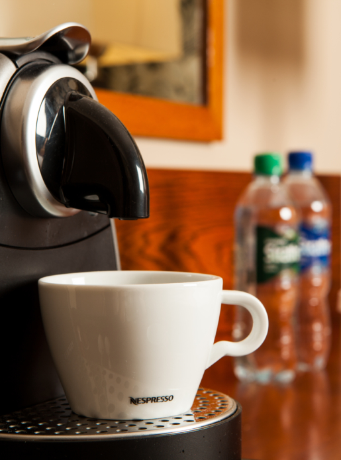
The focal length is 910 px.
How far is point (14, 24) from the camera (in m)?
0.665
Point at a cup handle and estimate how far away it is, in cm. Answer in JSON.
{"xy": [253, 335], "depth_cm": 49.5}
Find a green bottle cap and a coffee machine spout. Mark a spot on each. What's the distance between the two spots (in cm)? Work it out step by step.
Green bottle cap: at (268, 164), depth ≈ 80.9 cm
Coffee machine spout: at (101, 163), depth ≈ 46.9 cm
Gap in the image plane ≈ 12.5 cm
Depth gap = 80.9 − 46.9 = 34.0 cm
Distance = √(gap in the image plane² + depth gap²) = √(12.5² + 34.0²) = 36.2 cm
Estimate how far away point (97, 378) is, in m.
0.463
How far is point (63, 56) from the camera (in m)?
0.513
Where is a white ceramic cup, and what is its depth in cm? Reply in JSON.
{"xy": [138, 339], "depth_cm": 45.4}
